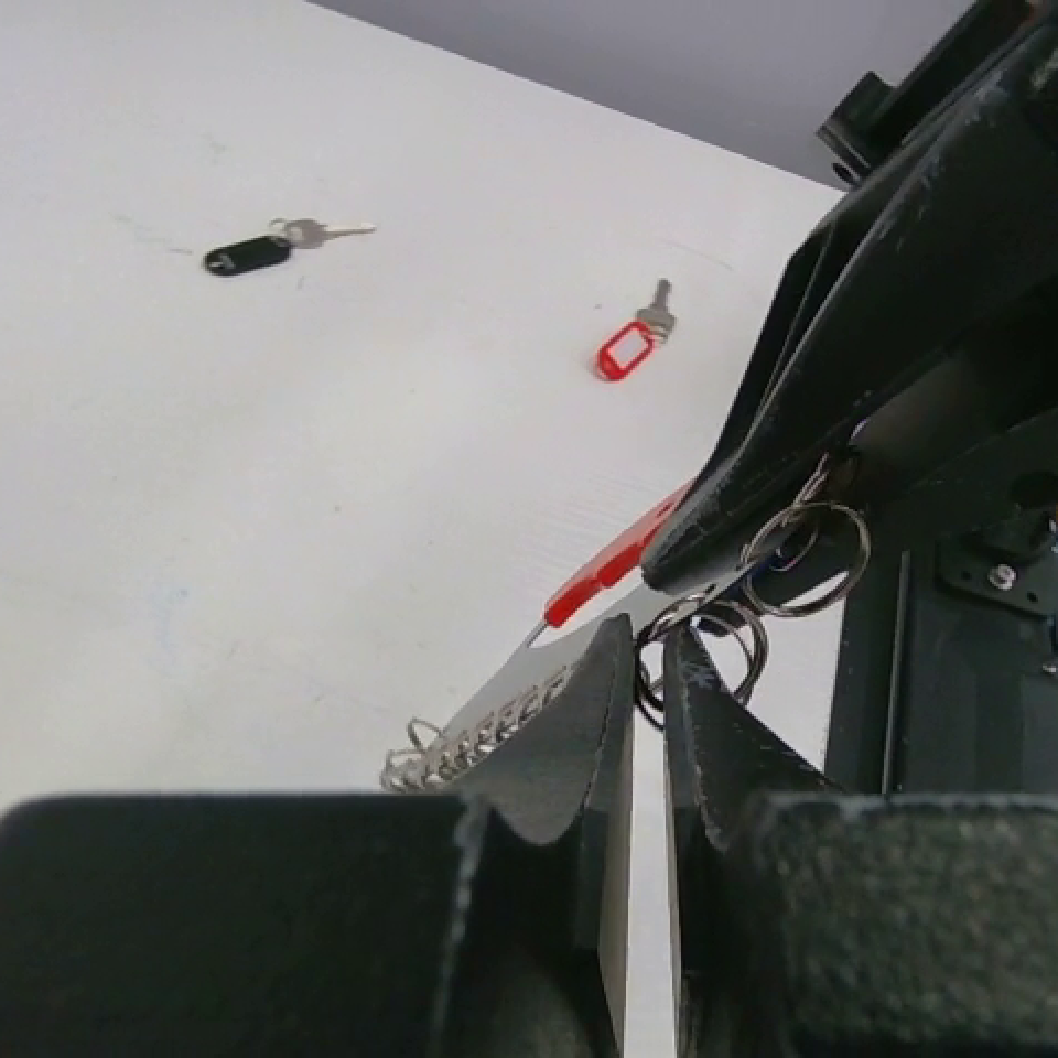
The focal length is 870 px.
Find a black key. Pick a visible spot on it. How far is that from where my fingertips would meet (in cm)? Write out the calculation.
Where the fingertips would meet: at (649, 642), depth ~ 14.9 cm
Black key: at (265, 252), depth ~ 49.6 cm
Forward = object depth - fingertip depth = 49.6 - 14.9 = 34.7 cm
Right of the fingertips ~ -22.6 cm
Down from the fingertips ~ -18.5 cm
Total distance = sqrt(forward**2 + right**2 + down**2) = sqrt(34.7**2 + (-22.6)**2 + (-18.5)**2) = 45.4 cm
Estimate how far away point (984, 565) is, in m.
0.48
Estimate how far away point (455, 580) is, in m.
0.41
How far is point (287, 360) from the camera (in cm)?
46.2
